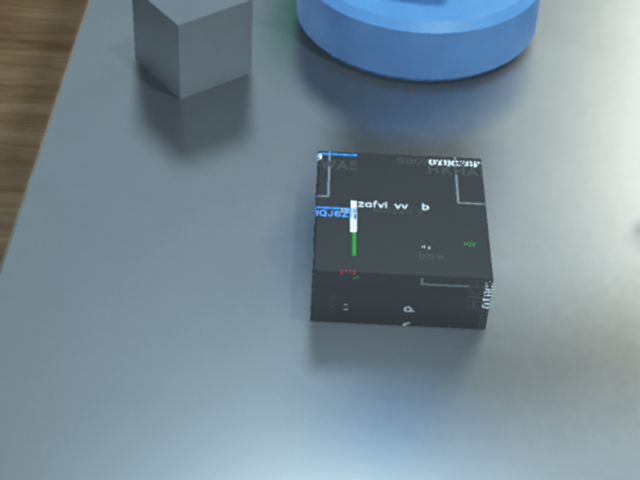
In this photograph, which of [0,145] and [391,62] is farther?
[0,145]

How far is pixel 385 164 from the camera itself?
0.60m

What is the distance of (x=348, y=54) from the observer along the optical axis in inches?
27.60

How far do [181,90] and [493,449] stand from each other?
10.07 inches

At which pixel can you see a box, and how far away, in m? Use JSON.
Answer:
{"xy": [400, 241], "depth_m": 0.565}

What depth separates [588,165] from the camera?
655 millimetres

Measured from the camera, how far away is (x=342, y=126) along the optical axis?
670 mm

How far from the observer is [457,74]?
2.289ft

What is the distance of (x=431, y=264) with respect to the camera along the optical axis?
0.56 m

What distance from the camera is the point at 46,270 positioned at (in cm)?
58.5

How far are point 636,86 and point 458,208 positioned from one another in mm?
174

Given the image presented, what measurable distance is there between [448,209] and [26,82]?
1.42 metres

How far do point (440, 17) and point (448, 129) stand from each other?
0.06m

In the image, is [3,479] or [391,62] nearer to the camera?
[3,479]

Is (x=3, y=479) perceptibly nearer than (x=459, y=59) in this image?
Yes

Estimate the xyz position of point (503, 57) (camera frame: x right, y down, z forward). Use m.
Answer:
(0.093, -0.093, 0.706)

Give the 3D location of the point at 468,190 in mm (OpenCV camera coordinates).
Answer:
(63, -21, 592)

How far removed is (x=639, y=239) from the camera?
61.6 centimetres
